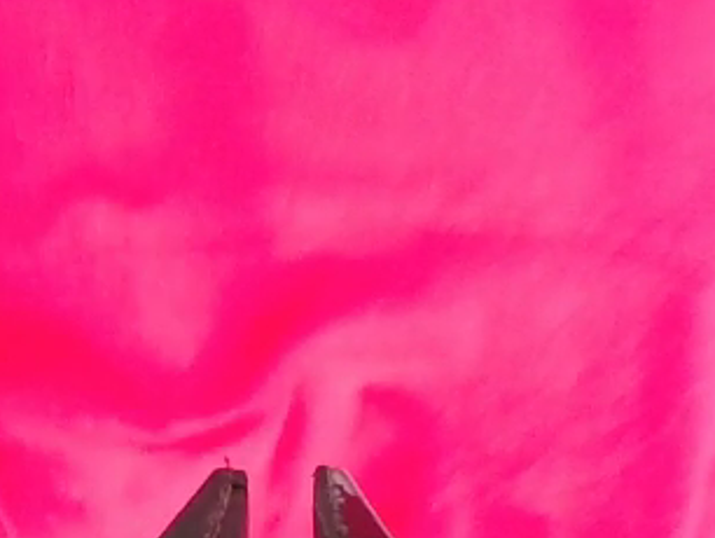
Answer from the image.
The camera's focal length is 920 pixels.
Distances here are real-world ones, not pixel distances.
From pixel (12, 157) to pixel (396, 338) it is 9 cm.
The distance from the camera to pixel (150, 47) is 19 cm.
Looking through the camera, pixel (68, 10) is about 18 cm away.
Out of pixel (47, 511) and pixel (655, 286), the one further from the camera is pixel (655, 286).
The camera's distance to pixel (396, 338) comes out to 21 cm.
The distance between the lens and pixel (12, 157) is 18 cm.
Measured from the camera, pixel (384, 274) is 21 cm away.
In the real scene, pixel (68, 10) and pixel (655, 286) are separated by 15 cm, point to point.
